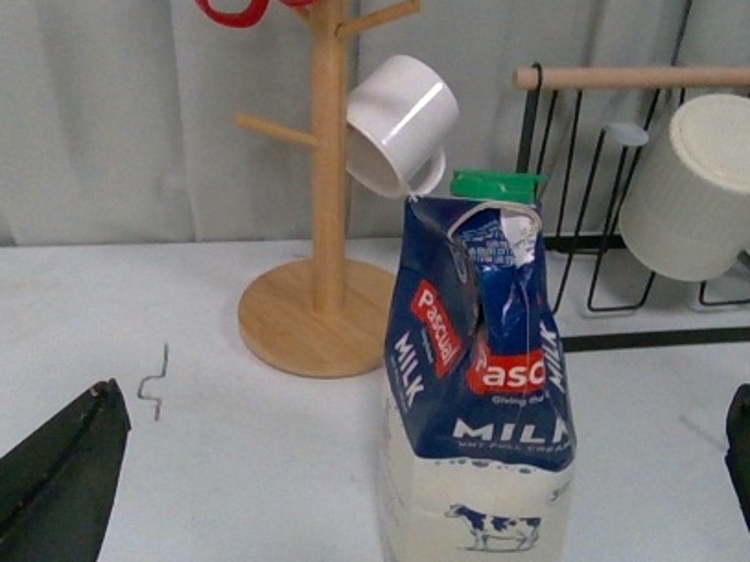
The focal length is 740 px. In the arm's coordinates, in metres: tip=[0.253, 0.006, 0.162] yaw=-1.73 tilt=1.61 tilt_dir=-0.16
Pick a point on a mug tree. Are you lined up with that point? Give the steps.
Mug tree: at (330, 148)
Going straight down, the gripper lands: below the picture
Gap right in the picture ≈ -0.015 m
Gap up in the picture ≈ 0.336 m
Picture right, in the arm's axes = (cos(yaw), sin(yaw)) = (cos(-1.73), sin(-1.73)) = (-0.159, -0.987)
Picture up, in the arm's axes = (-sin(yaw), cos(yaw)) = (0.987, -0.159)
Move = gap right × picture right + gap up × picture up = -0.015 × (-0.159, -0.987) + 0.336 × (0.987, -0.159) = (0.334, -0.039) m
Target = tip + move = (0.253, 0.006) + (0.334, -0.039) = (0.587, -0.033) m
Distance to move = √(0.334² + (-0.039)²) = 0.336 m
Lined up (within 0.02 m)? 0.336 ≥ 0.02, so no
